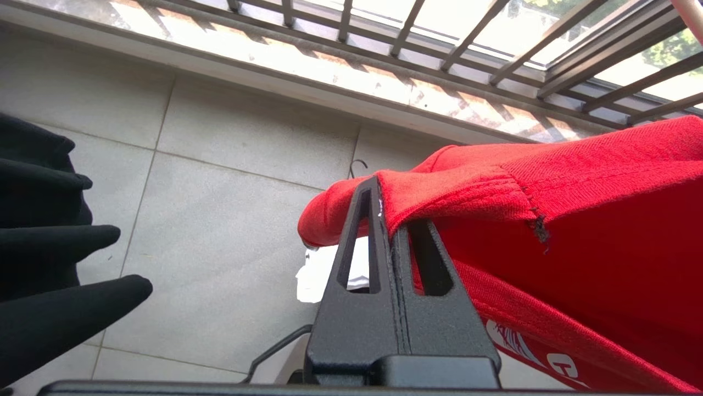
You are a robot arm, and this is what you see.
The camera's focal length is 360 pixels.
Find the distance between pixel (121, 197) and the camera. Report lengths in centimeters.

112.0 centimeters.

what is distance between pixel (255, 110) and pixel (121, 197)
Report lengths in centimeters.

50.6 centimeters.

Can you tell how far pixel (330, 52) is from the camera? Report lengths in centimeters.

89.4 centimeters.

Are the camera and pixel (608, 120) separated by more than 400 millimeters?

Yes.

